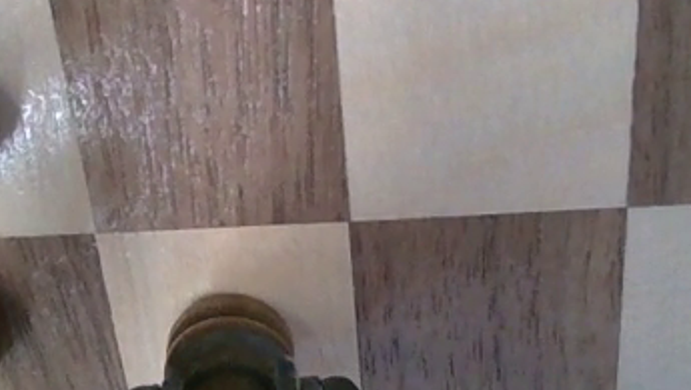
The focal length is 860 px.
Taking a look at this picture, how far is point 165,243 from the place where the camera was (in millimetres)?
100

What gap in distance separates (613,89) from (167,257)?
5.2 centimetres

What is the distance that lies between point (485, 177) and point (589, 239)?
0.014 m

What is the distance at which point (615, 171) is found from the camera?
96 mm

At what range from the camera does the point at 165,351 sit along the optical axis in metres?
0.107

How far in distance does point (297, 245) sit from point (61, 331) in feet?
0.107

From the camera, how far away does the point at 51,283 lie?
103 millimetres

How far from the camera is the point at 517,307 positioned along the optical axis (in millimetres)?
104

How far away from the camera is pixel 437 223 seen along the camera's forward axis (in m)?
0.099

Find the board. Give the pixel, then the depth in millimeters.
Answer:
[497,79], 91 millimeters

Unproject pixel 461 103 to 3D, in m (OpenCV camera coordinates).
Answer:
(0.012, -0.010, 0.092)

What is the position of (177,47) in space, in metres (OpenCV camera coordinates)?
(-0.018, -0.016, 0.089)

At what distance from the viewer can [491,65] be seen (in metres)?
0.090

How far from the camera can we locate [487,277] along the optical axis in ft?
0.335

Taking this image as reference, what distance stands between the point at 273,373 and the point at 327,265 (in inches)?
0.56
